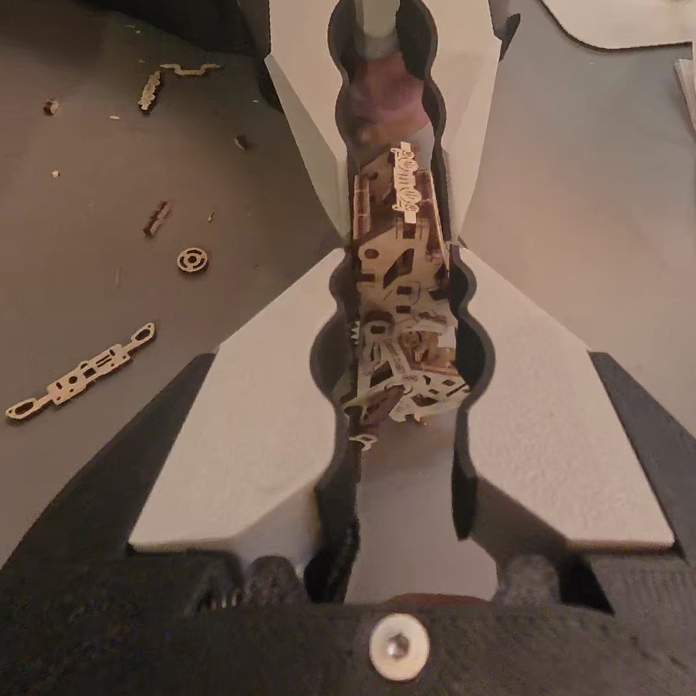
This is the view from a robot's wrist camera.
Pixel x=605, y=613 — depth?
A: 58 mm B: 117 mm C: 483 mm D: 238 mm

A

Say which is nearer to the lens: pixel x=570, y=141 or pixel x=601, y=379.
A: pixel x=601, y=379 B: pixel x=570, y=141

A

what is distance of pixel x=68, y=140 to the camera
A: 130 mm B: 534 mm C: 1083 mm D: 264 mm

D

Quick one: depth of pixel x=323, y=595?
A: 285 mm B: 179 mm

B

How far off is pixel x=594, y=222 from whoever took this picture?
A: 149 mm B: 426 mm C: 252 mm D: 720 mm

C

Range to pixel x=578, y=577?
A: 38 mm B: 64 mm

B

